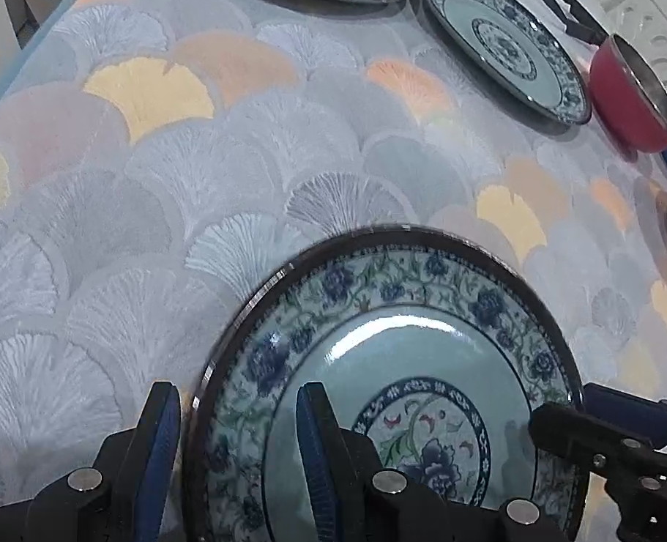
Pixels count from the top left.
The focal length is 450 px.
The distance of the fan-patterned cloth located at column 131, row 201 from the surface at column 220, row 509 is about 0.110 m.
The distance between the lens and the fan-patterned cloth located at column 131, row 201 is 0.150 m.
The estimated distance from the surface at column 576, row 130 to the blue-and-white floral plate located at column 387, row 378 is 0.299 m.
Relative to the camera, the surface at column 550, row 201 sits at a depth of 0.260 m.
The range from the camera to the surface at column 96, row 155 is 0.150 m.
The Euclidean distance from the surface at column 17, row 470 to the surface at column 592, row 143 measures 0.426 m.
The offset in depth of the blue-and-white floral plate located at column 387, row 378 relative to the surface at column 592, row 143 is -0.183 m.
